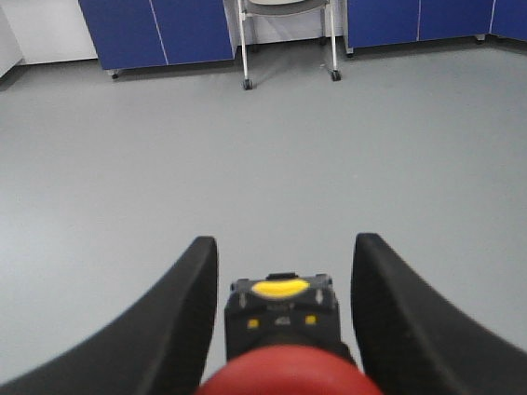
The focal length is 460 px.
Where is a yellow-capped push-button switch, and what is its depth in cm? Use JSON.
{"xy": [267, 288], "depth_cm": 11.8}
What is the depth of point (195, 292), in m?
0.090
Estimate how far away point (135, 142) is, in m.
2.192
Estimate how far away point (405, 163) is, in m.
1.825
